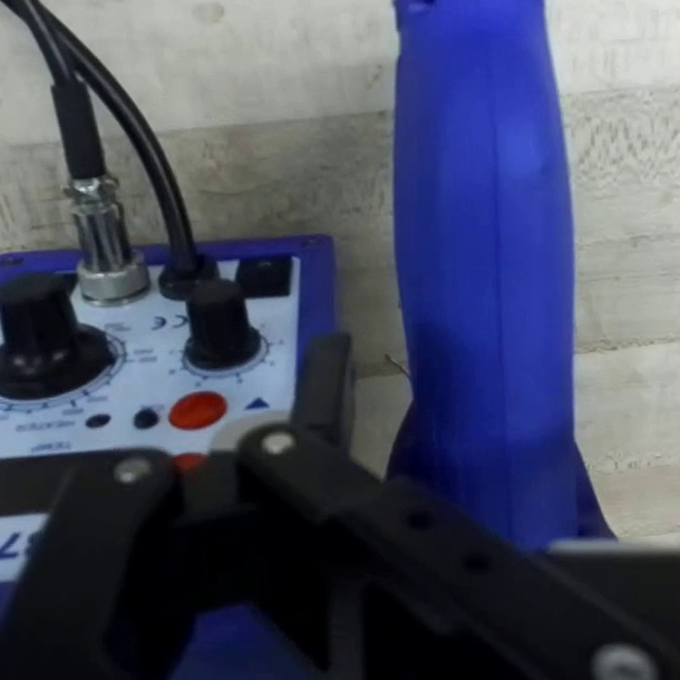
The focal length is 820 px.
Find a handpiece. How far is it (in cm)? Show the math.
Location: (489, 246)
Edge pixels: (396, 268), (574, 248)
Apparent size = √((574 − 396)² + (268 − 248)²) = 179 px
True size ≈ 3.7 cm
Depth = focal length × true size / apparent size = 820 × 3.7 / 179 = 16.9 cm
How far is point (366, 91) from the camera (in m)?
0.236
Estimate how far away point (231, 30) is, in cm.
22.4
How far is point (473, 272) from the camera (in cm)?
16.0
